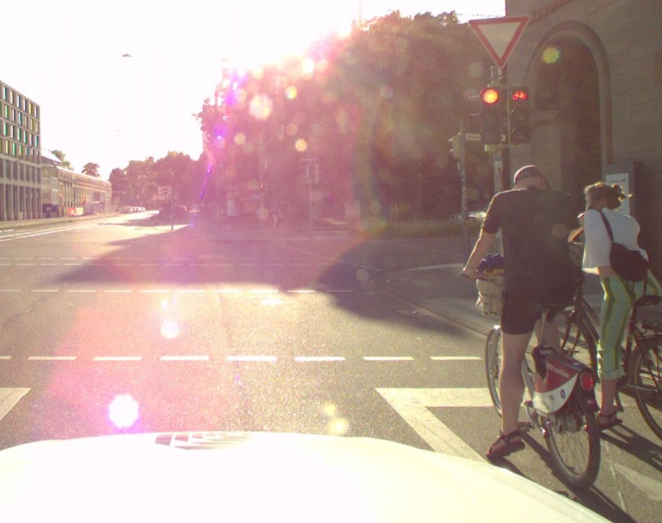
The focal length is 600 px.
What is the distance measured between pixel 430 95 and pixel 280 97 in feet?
40.5

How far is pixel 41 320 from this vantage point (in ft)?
25.4

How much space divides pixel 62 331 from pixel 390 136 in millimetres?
47952

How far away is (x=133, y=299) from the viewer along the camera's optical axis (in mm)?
9949

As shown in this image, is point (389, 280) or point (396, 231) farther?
point (396, 231)

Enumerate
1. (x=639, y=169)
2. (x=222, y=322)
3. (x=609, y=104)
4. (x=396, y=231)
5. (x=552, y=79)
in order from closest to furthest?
(x=222, y=322)
(x=639, y=169)
(x=609, y=104)
(x=552, y=79)
(x=396, y=231)

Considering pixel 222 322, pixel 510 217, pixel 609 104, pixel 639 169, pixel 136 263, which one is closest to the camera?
pixel 510 217

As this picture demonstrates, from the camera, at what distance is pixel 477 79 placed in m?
46.6

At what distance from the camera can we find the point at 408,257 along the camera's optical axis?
18605 millimetres

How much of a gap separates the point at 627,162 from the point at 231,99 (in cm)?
4132

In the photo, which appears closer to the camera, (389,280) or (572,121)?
(389,280)

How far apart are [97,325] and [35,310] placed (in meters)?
1.68

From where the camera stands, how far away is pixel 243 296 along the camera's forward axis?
10595mm

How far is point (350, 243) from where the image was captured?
76.4 feet

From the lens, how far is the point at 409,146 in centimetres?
4492

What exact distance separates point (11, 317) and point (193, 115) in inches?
1768

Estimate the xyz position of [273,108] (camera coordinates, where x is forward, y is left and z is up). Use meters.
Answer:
(46.59, 4.86, 11.85)

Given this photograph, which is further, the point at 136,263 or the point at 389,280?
the point at 136,263

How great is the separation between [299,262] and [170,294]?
6776 mm

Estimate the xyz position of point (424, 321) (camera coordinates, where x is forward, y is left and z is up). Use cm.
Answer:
(883, -114, -79)

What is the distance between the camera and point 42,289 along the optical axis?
34.5 ft

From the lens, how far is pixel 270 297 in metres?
10.7

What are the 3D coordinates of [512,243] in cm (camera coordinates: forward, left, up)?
(406, -105, 13)
